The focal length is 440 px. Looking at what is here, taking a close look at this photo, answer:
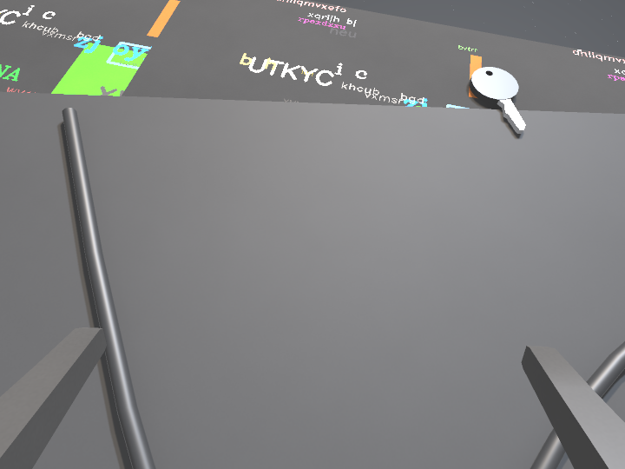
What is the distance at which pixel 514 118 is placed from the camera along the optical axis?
0.230 m

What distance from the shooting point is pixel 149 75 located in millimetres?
236

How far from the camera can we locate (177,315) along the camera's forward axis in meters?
0.171

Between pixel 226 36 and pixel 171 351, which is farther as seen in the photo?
pixel 226 36

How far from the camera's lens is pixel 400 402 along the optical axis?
6.27 inches

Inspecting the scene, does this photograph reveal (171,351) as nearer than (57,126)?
Yes

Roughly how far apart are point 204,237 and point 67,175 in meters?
0.072

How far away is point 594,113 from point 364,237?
15.4cm

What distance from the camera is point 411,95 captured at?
24.0 cm

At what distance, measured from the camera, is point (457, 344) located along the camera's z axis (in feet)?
0.562

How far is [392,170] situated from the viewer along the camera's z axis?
21.3 centimetres

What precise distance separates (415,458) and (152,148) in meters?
0.172

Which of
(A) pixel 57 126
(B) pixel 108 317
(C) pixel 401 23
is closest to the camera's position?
(B) pixel 108 317

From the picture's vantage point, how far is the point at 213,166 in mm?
208

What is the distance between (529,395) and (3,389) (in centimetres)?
18.7

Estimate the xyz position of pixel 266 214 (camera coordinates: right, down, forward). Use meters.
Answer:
(-0.020, -0.009, 0.196)

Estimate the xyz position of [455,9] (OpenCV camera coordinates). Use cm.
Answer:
(55.9, -88.1, 174.0)
